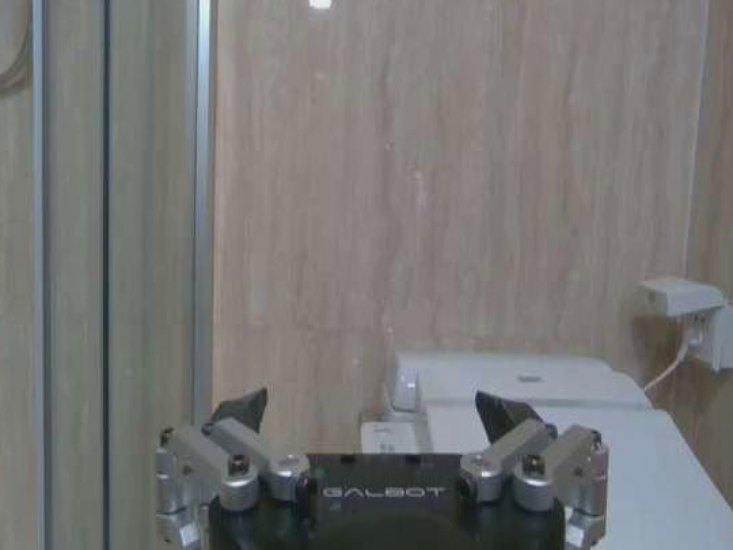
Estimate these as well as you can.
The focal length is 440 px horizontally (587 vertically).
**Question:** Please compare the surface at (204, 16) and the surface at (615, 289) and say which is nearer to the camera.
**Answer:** The surface at (204, 16)

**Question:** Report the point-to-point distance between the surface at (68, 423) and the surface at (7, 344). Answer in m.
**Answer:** 0.570 m

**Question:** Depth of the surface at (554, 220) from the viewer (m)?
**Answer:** 0.961 m

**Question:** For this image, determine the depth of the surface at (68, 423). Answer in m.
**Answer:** 0.429 m

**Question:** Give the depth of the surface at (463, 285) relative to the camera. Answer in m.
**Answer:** 0.938 m

